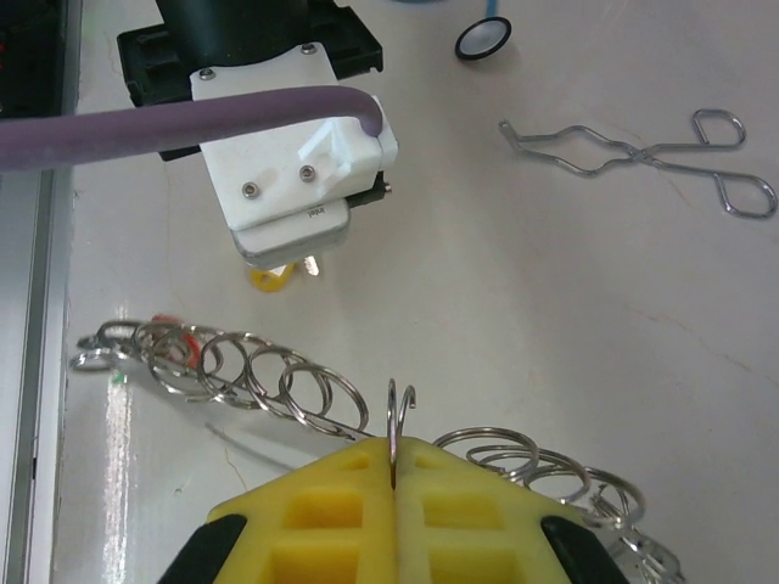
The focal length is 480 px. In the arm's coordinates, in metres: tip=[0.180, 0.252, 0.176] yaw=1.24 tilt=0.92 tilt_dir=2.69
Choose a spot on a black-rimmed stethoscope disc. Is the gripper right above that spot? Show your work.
Black-rimmed stethoscope disc: pixel (480, 41)
Where the gripper would land: (340, 494)
Offset right in the image ≈ 0.094 m
Offset up in the image ≈ 0.334 m
Image right, in the arm's axes = (cos(yaw), sin(yaw)) = (cos(1.24), sin(1.24)) = (0.325, 0.946)
Image up, in the arm's axes = (-sin(yaw), cos(yaw)) = (-0.946, 0.325)
Move = offset right × image right + offset up × image up = 0.094 × (0.325, 0.946) + 0.334 × (-0.946, 0.325) = (-0.285, 0.197) m
Target = tip + move = (0.180, 0.252) + (-0.285, 0.197) = (-0.105, 0.449) m
Length of the move = √((-0.285)² + 0.197²) = 0.346 m
Lined up (within 0.02 m)? 0.346 ≥ 0.02, so no
